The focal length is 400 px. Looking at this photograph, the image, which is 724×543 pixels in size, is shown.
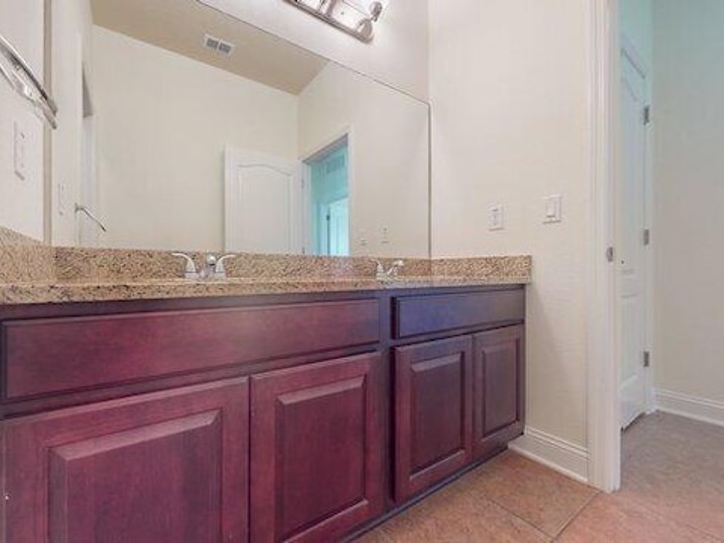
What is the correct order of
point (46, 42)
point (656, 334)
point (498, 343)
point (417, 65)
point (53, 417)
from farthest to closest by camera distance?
point (656, 334)
point (417, 65)
point (498, 343)
point (46, 42)
point (53, 417)

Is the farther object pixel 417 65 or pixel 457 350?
pixel 417 65

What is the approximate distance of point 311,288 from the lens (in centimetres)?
103

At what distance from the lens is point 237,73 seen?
156cm

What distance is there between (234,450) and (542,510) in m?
1.18

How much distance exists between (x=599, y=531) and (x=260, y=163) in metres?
1.77

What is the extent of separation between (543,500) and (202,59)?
2097 millimetres

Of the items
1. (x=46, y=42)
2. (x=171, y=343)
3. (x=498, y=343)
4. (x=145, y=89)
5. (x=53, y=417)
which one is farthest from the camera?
(x=498, y=343)

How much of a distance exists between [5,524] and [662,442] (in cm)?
259

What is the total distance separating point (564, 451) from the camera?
1.77m

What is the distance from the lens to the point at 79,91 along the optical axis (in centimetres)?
119

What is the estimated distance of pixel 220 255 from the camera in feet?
4.75

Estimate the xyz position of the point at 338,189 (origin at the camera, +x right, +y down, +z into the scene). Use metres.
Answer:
(-0.12, -0.39, 1.89)

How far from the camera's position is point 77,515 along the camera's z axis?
654 mm

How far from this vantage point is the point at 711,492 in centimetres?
166

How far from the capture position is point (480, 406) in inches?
62.4

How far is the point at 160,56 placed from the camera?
53.4 inches

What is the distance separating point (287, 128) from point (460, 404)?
1316 millimetres

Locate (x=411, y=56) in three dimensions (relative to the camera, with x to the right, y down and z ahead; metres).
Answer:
(0.25, -1.18, 2.22)

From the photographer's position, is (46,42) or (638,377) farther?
(638,377)

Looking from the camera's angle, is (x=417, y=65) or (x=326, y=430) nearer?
(x=326, y=430)

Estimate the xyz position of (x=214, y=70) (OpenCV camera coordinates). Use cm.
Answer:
(-59, -80, 150)

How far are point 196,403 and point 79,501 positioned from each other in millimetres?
254
